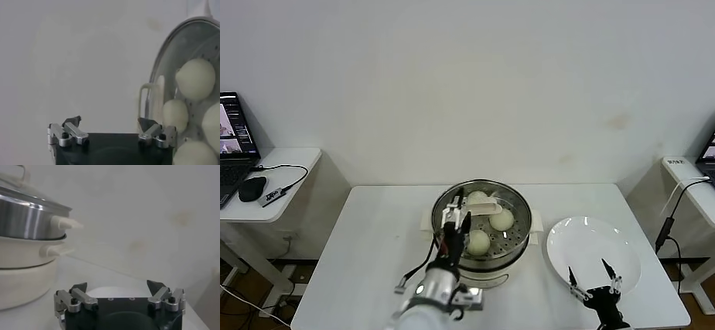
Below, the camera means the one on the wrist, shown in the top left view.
Operator: Can you tell how far the cover at 170,67 is from the camera?
1: 34.4 centimeters
2: 55.3 centimeters
3: 21.4 centimeters
Robot: 1
Operator: Give me the depth of the spot at pixel 199,81.
1: 44.9 centimeters
2: 27.0 centimeters
Robot: 2
Operator: how far the cover at 170,67 from the spot at pixel 5,97
1: 85.9 centimeters
2: 120.5 centimeters
3: 169.0 centimeters
4: 61.3 centimeters
Robot: 4
Operator: From this vantage point, how far off is the spot at pixel 163,30?
1: 133.2 centimeters
2: 62.5 centimeters
3: 284.0 centimeters
4: 29.3 centimeters
Robot: 2
Operator: Let me know the depth of the spot at pixel 31,41.
1: 59.2 centimeters
2: 107.6 centimeters
3: 355.1 centimeters
4: 195.4 centimeters
Robot: 1
Operator: Out of the spot at pixel 177,105 and the spot at pixel 0,154, which is closer in?
1: the spot at pixel 0,154
2: the spot at pixel 177,105
Robot: 2
Operator: For this image, is the spot at pixel 149,44 less than 29 centimeters away from the camera?
1: No
2: Yes
Robot: 1
Operator: Report the point-to-point distance between the spot at pixel 31,41 and the spot at pixel 0,154.
1: 47.0 centimeters
2: 66.2 centimeters
Robot: 1
